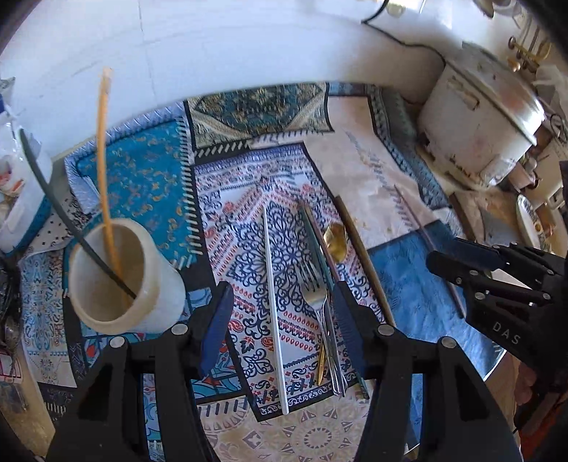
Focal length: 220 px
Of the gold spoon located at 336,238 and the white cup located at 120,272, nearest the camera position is the white cup.
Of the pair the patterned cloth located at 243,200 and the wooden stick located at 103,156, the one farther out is the patterned cloth.
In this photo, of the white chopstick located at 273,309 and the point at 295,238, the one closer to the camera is the white chopstick located at 273,309.
